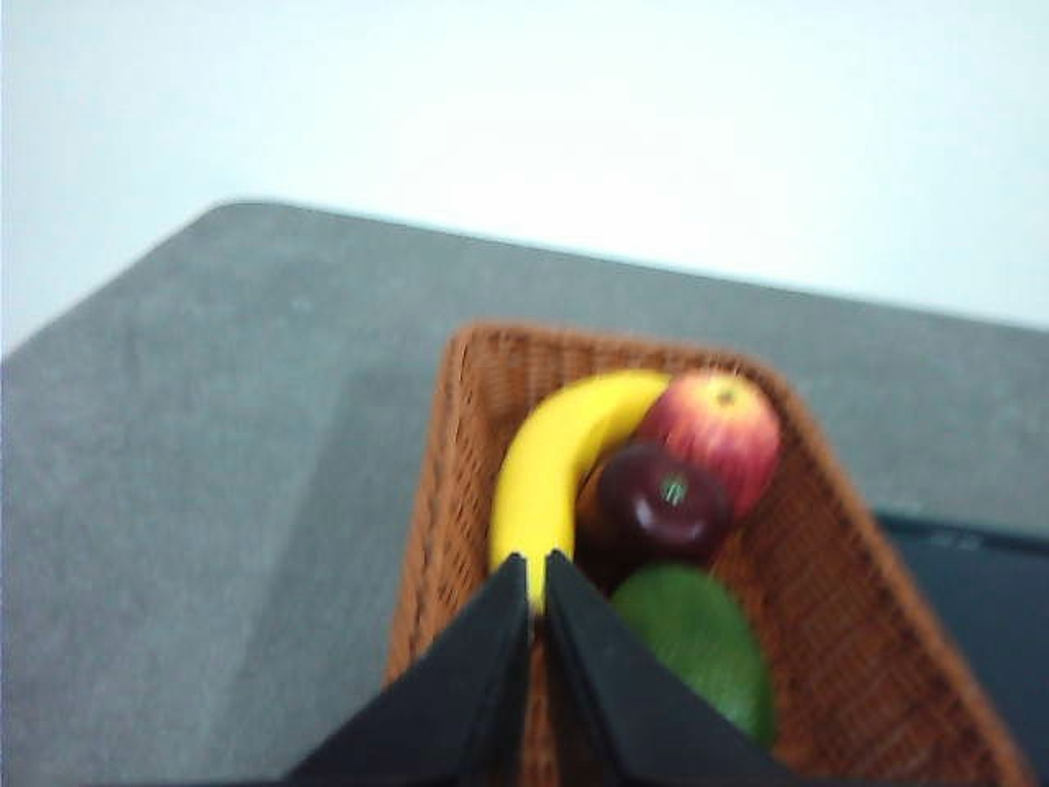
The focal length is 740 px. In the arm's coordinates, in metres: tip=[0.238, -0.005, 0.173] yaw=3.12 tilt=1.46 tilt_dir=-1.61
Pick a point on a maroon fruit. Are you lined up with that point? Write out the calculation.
Maroon fruit: pixel (661, 502)
Spot straight below the gripper: below the image
Error right in the image ≈ 0.063 m
Error up in the image ≈ 0.151 m
Image right, in the arm's axes = (cos(yaw), sin(yaw)) = (cos(3.12), sin(3.12)) = (-1.000, 0.022)
Image up, in the arm's axes = (-sin(yaw), cos(yaw)) = (-0.022, -1.000)
Move = error right × image right + error up × image up = 0.063 × (-1.000, 0.022) + 0.151 × (-0.022, -1.000) = (-0.066, -0.150) m
New position = tip + move = (0.238, -0.005) + (-0.066, -0.150) = (0.172, -0.155) m
Distance to move = √((-0.066)² + (-0.150)²) = 0.164 m
Lined up (within 0.02 m)? 0.164 ≥ 0.02, so no
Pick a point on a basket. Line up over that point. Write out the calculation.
Basket: pixel (836, 556)
Spot straight below the gripper: below the image
Error right in the image ≈ 0.145 m
Error up in the image ≈ 0.157 m
Image right, in the arm's axes = (cos(yaw), sin(yaw)) = (cos(3.12), sin(3.12)) = (-1.000, 0.022)
Image up, in the arm's axes = (-sin(yaw), cos(yaw)) = (-0.022, -1.000)
Move = error right × image right + error up × image up = 0.145 × (-1.000, 0.022) + 0.157 × (-0.022, -1.000) = (-0.148, -0.154) m
New position = tip + move = (0.238, -0.005) + (-0.148, -0.154) = (0.090, -0.159) m
Distance to move = √((-0.148)² + (-0.154)²) = 0.214 m
Lined up before the move (within 0.02 m)? 0.214 ≥ 0.02, so no
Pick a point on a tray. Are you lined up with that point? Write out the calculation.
Tray: pixel (985, 615)
Spot straight below the gripper: below the image
Error right in the image ≈ 0.248 m
Error up in the image ≈ 0.185 m
Image right, in the arm's axes = (cos(yaw), sin(yaw)) = (cos(3.12), sin(3.12)) = (-1.000, 0.022)
Image up, in the arm's axes = (-sin(yaw), cos(yaw)) = (-0.022, -1.000)
Move = error right × image right + error up × image up = 0.248 × (-1.000, 0.022) + 0.185 × (-0.022, -1.000) = (-0.252, -0.180) m
New position = tip + move = (0.238, -0.005) + (-0.252, -0.180) = (-0.014, -0.185) m
Distance to move = √((-0.252)² + (-0.180)²) = 0.310 m
Lined up (within 0.02 m)? 0.310 ≥ 0.02, so no
